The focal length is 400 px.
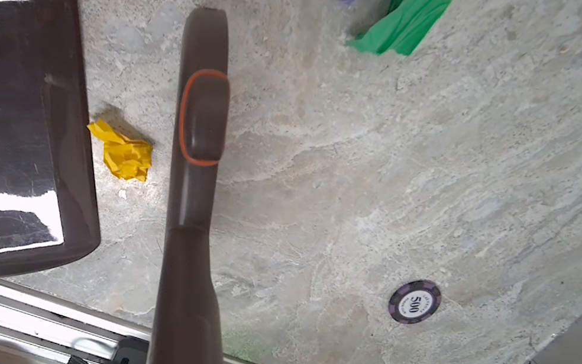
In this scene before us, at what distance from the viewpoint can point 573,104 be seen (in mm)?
323

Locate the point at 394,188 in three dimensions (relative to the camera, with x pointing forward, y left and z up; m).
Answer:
(0.314, -0.066, -0.007)

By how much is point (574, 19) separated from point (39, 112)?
0.314 m

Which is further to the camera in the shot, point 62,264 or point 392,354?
point 392,354

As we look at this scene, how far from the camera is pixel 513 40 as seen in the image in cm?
29.4

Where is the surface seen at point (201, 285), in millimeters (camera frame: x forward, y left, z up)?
(112, 26, -28)

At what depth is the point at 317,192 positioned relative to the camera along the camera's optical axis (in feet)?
0.980

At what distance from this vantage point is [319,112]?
27.6cm

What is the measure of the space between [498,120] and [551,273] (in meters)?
0.141

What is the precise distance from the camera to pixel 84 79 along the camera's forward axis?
0.221 meters

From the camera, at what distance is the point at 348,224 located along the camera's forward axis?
31.6 cm

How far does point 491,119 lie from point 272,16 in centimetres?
15.7

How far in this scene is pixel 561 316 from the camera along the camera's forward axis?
406 millimetres

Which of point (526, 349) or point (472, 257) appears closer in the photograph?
point (472, 257)

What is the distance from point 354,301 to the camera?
0.347 metres

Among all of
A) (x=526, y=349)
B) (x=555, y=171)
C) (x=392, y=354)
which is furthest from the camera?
(x=526, y=349)

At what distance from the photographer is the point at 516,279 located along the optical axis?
377 mm

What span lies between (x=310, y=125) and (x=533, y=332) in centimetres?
27.4

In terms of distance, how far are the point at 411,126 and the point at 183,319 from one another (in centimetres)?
23.2

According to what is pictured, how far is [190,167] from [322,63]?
15.6 cm

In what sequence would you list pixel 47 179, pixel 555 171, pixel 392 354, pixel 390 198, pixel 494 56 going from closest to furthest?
1. pixel 47 179
2. pixel 494 56
3. pixel 390 198
4. pixel 555 171
5. pixel 392 354

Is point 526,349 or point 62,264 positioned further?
point 526,349

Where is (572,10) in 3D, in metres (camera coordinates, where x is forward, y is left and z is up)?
(0.296, -0.147, 0.087)
